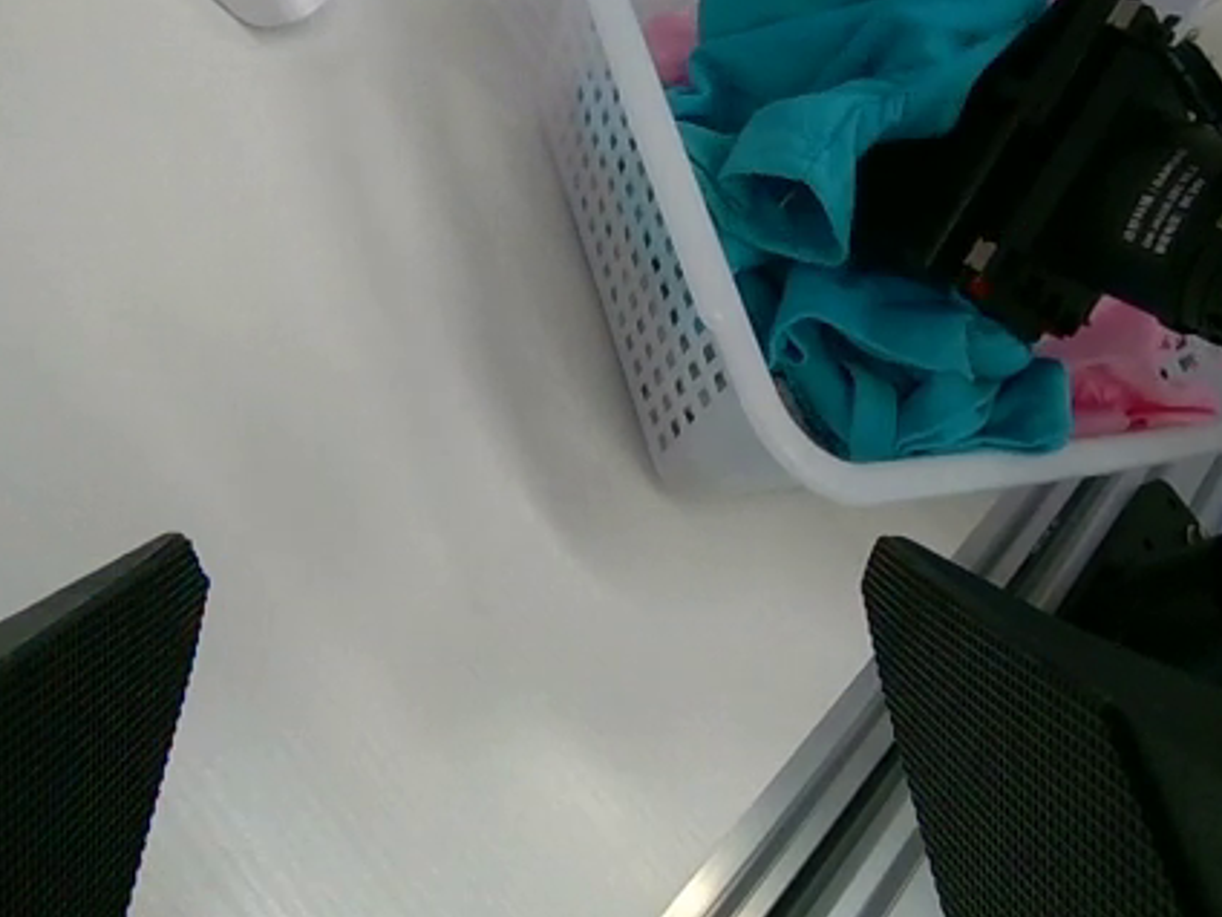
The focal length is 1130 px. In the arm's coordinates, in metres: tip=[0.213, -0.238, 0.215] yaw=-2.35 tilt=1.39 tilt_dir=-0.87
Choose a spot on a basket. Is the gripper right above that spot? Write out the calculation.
Basket: at (721, 431)
Going straight down, the gripper lands at: (195, 814)
Error right in the picture ≈ 0.134 m
Error up in the picture ≈ 0.121 m
Picture right, in the arm's axes = (cos(yaw), sin(yaw)) = (cos(-2.35), sin(-2.35)) = (-0.703, -0.711)
Picture up, in the arm's axes = (-sin(yaw), cos(yaw)) = (0.711, -0.703)
Move = error right * picture right + error up * picture up = 0.134 * (-0.703, -0.711) + 0.121 * (0.711, -0.703) = (-0.008, -0.180) m
Target = tip + move = (0.213, -0.238) + (-0.008, -0.180) = (0.205, -0.418) m
Length of the move = sqrt((-0.008)^2 + (-0.180)^2) = 0.180 m
Lined up (within 0.02 m)? 0.180 >= 0.02, so no
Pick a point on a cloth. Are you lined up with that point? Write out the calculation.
Cloth: at (1131, 364)
Going straight down, the gripper lands at: (195, 814)
Error right in the picture ≈ 0.300 m
Error up in the picture ≈ 0.174 m
Picture right, in the arm's axes = (cos(yaw), sin(yaw)) = (cos(-2.35), sin(-2.35)) = (-0.703, -0.711)
Picture up, in the arm's axes = (-sin(yaw), cos(yaw)) = (0.711, -0.703)
Move = error right * picture right + error up * picture up = 0.300 * (-0.703, -0.711) + 0.174 * (0.711, -0.703) = (-0.087, -0.336) m
Target = tip + move = (0.213, -0.238) + (-0.087, -0.336) = (0.126, -0.574) m
Length of the move = sqrt((-0.087)^2 + (-0.336)^2) = 0.347 m
Lined up (within 0.02 m)? 0.347 >= 0.02, so no
